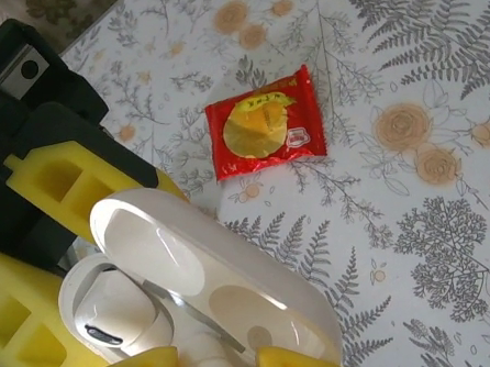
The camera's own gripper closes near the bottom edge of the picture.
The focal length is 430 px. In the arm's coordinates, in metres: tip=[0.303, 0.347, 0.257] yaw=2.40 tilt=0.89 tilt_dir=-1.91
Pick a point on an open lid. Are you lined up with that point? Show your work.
Open lid: at (219, 273)
Spot straight below the gripper: (217, 365)
Offset right in the picture ≈ 0.006 m
Offset up in the picture ≈ 0.017 m
Picture right, in the arm's axes = (cos(yaw), sin(yaw)) = (cos(2.40), sin(2.40)) = (-0.737, 0.675)
Picture up, in the arm's axes = (-sin(yaw), cos(yaw)) = (-0.675, -0.737)
Move = offset right * picture right + offset up * picture up = 0.006 * (-0.737, 0.675) + 0.017 * (-0.675, -0.737) = (-0.016, -0.008) m
Target = tip + move = (0.303, 0.347) + (-0.016, -0.008) = (0.287, 0.339) m
Distance to move = sqrt((-0.016)^2 + (-0.008)^2) = 0.018 m
Lined up (within 0.02 m)? 0.018 < 0.02, so yes
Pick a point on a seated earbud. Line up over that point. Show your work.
Seated earbud: at (114, 315)
Spot straight below the gripper: (217, 365)
Offset right in the picture ≈ -0.017 m
Offset up in the picture ≈ 0.010 m
Picture right, in the arm's axes = (cos(yaw), sin(yaw)) = (cos(2.40), sin(2.40)) = (-0.737, 0.675)
Picture up, in the arm's axes = (-sin(yaw), cos(yaw)) = (-0.675, -0.737)
Move = offset right * picture right + offset up * picture up = -0.017 * (-0.737, 0.675) + 0.010 * (-0.675, -0.737) = (0.006, -0.019) m
Target = tip + move = (0.303, 0.347) + (0.006, -0.019) = (0.309, 0.328) m
Distance to move = sqrt(0.006^2 + (-0.019)^2) = 0.01992 m
Lined up before moving (within 0.02 m)? 0.01992 < 0.02, so yes
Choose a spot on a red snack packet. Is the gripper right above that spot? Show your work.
Red snack packet: at (266, 124)
Spot straight below the gripper: (217, 365)
Offset right in the picture ≈ -0.055 m (measured in the arm's xy plane; from this camera angle, the point appears right of the landing spot)
Offset up in the picture ≈ 0.191 m
Picture right, in the arm's axes = (cos(yaw), sin(yaw)) = (cos(2.40), sin(2.40)) = (-0.737, 0.675)
Picture up, in the arm's axes = (-sin(yaw), cos(yaw)) = (-0.675, -0.737)
Move = offset right * picture right + offset up * picture up = -0.055 * (-0.737, 0.675) + 0.191 * (-0.675, -0.737) = (-0.088, -0.178) m
Target = tip + move = (0.303, 0.347) + (-0.088, -0.178) = (0.215, 0.169) m
Distance to move = sqrt((-0.088)^2 + (-0.178)^2) = 0.199 m
Lined up (within 0.02 m)? 0.199 >= 0.02, so no
